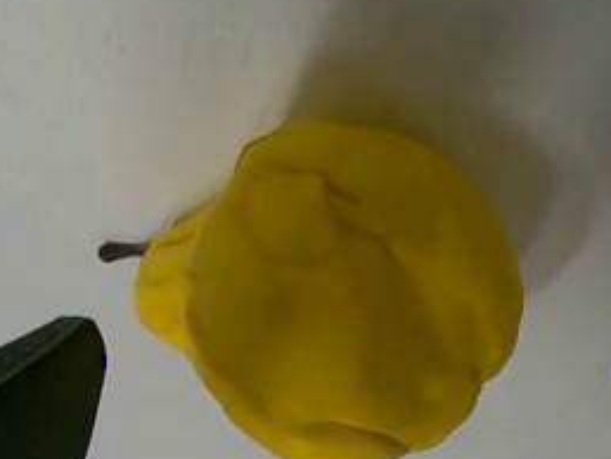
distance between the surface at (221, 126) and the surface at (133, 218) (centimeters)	4
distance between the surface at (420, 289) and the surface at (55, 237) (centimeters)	11
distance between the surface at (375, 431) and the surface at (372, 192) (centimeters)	4
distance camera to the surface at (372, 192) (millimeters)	159
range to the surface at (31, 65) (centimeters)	19
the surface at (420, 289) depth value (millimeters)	159
